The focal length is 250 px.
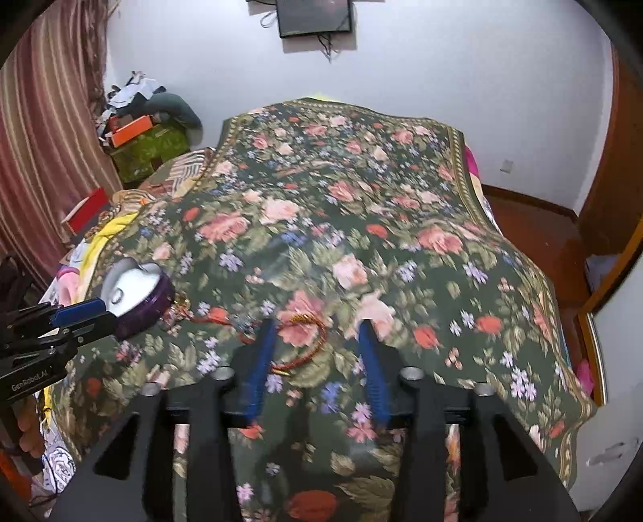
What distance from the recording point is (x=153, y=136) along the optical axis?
119.5cm

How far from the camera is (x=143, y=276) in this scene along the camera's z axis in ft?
0.831

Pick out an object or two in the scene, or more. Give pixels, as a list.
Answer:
- bracelet [306,341]

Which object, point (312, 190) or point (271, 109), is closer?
point (312, 190)

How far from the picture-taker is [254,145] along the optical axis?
611mm

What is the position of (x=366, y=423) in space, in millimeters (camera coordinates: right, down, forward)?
(31, 94, 124)

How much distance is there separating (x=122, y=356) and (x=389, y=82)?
5.086 feet

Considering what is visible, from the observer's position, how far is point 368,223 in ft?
0.942

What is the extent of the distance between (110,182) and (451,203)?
6.561ft

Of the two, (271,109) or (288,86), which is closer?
(271,109)

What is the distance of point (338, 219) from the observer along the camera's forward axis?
29.5 centimetres

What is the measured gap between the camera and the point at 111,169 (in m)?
1.242

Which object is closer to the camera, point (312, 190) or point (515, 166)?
point (312, 190)

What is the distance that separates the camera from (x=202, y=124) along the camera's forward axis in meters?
1.452

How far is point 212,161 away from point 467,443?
72.9 cm

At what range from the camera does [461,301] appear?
0.179m

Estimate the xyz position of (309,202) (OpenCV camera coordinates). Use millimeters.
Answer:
(-6, -90, 346)

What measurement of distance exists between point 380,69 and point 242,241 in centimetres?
136.2
